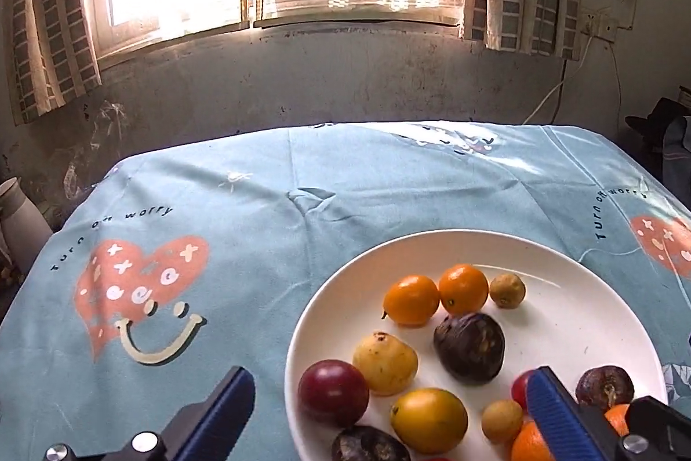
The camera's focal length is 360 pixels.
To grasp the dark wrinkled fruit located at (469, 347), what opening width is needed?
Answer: about 4.3 cm
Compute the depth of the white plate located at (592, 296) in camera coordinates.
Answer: about 25.4 cm
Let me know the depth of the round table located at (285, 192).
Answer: about 35.2 cm
